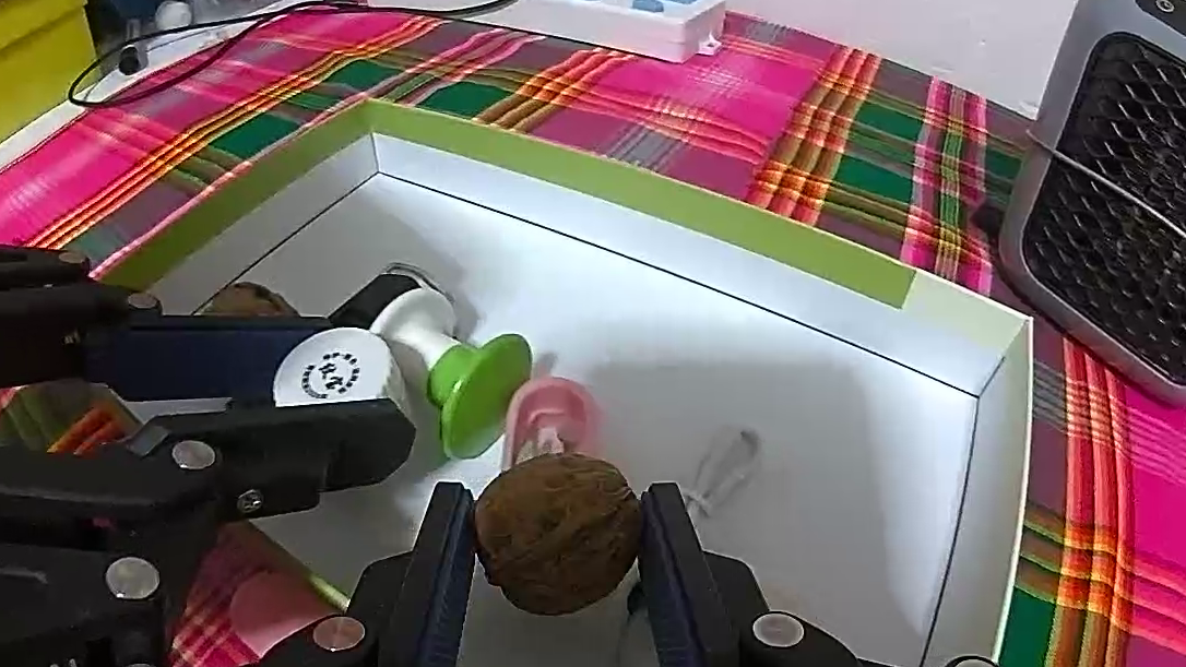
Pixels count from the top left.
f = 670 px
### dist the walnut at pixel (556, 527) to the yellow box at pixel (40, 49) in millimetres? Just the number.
493

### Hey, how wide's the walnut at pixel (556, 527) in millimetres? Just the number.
27

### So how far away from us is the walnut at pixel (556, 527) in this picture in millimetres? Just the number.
106

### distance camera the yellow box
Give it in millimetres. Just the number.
342

